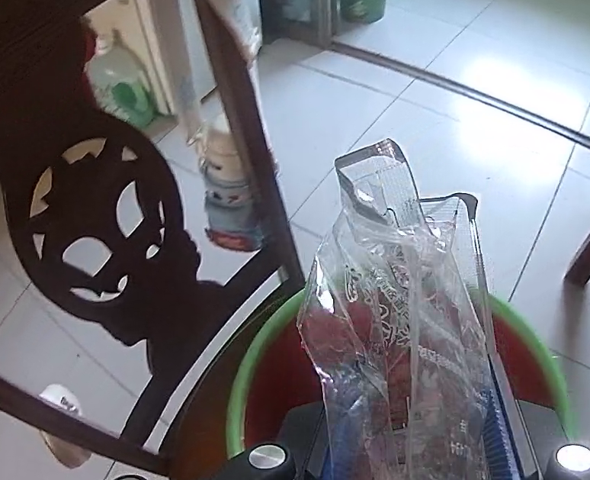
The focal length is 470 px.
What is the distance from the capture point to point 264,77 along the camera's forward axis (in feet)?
5.296

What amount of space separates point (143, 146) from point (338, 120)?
110.7 centimetres

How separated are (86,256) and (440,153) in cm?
111.8

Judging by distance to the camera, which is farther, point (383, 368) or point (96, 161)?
point (96, 161)

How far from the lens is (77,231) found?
0.371m

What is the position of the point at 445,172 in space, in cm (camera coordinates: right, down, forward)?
(41.8, -19.4, 126.1)

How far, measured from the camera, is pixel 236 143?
50.3 centimetres

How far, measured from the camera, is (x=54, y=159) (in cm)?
33.4

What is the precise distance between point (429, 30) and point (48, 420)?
6.011ft

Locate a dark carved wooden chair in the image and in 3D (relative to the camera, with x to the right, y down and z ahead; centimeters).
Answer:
(63,169), at (-19.0, -5.6, 34.3)

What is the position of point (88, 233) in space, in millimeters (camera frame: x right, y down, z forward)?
(-181, -7, 380)

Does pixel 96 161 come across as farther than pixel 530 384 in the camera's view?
Yes

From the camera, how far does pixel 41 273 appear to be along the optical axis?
13.93 inches

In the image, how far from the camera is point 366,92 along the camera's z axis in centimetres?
149.7

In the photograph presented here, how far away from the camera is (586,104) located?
54.19 inches

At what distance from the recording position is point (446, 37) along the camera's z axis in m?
1.663

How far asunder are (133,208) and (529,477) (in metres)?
0.462

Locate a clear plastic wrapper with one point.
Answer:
(414, 352)

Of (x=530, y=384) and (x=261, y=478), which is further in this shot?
(x=530, y=384)
